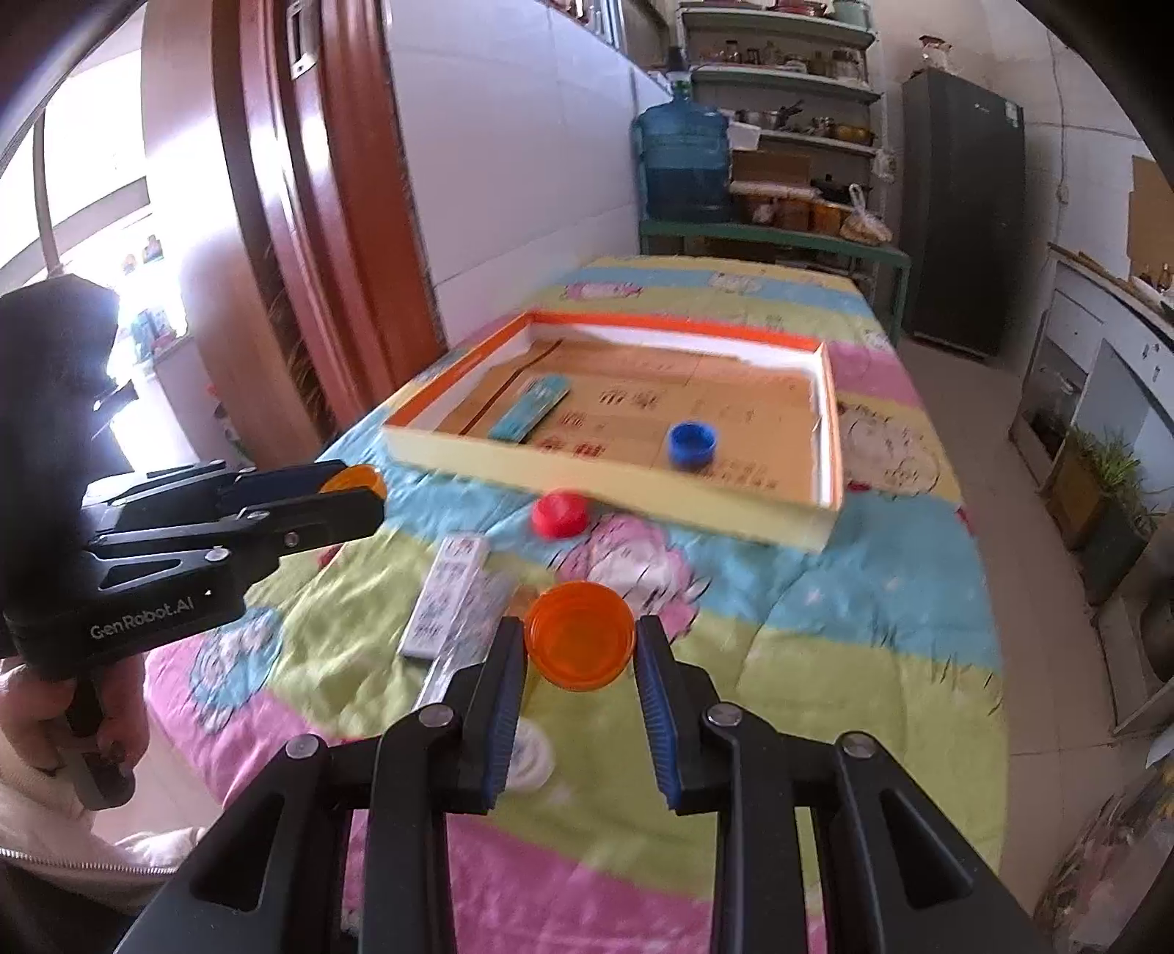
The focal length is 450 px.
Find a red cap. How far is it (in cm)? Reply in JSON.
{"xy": [560, 514], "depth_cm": 24.6}
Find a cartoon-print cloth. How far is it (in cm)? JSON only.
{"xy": [874, 634], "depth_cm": 18.0}
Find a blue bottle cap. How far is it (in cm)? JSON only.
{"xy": [690, 442], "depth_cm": 28.7}
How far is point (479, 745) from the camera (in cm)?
7.3
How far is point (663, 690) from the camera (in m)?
0.089
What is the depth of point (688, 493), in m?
0.228
